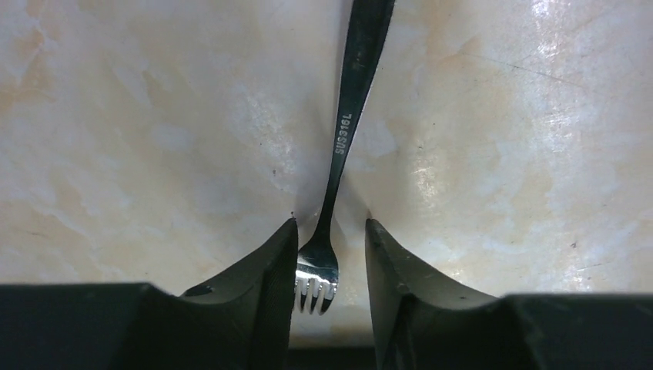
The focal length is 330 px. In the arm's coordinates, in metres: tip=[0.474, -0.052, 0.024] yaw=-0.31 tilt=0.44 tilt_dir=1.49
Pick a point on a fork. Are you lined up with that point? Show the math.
Fork: pixel (316, 274)
Spot straight below the gripper: (332, 223)
Error right in the picture ≈ -0.009 m
Error up in the picture ≈ -0.029 m
Picture right, in the arm's axes = (cos(yaw), sin(yaw)) = (cos(-0.31), sin(-0.31)) = (0.952, -0.305)
Picture up, in the arm's axes = (-sin(yaw), cos(yaw)) = (0.305, 0.952)
Move = error right × picture right + error up × picture up = -0.009 × (0.952, -0.305) + (-0.029) × (0.305, 0.952) = (-0.017, -0.025) m
Target = tip + move = (0.474, -0.052) + (-0.017, -0.025) = (0.457, -0.077) m
Length of the move = √((-0.017)² + (-0.025)²) = 0.030 m
Lined up (within 0.02 m)? 0.030 ≥ 0.02, so no
